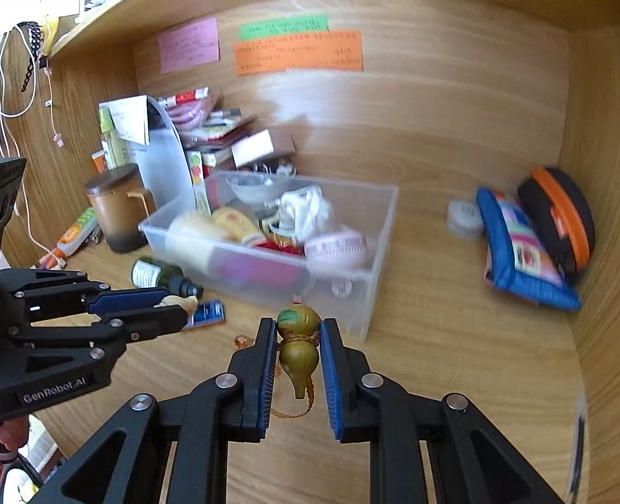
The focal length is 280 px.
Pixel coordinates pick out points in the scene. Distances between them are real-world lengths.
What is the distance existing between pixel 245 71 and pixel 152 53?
0.23m

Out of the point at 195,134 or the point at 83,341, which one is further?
the point at 195,134

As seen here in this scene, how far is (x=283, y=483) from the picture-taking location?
138 mm

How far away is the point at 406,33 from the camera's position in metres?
0.28

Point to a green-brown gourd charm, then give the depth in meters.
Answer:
(298, 341), 0.112 meters

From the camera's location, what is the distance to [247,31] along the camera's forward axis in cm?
33.5

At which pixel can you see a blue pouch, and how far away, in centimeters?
(521, 248), 23.3 centimeters

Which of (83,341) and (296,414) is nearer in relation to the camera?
(83,341)

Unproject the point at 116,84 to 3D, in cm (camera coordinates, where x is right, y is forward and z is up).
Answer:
(-38.9, 38.8, 34.9)

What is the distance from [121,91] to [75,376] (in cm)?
58.9

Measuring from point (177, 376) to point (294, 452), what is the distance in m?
0.12

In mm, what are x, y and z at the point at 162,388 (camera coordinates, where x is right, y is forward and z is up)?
(-126, 193, -117)

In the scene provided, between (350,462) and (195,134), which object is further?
(195,134)

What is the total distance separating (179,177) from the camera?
1.289 feet

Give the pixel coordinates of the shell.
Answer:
(185, 305)

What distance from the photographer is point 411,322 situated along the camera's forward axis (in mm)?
250

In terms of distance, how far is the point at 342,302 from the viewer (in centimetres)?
21.9

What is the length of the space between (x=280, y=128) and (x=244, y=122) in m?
0.06

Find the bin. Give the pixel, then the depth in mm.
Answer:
(372, 284), 193 mm

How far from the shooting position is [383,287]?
29.1 cm

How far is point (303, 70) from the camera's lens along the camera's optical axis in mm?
358
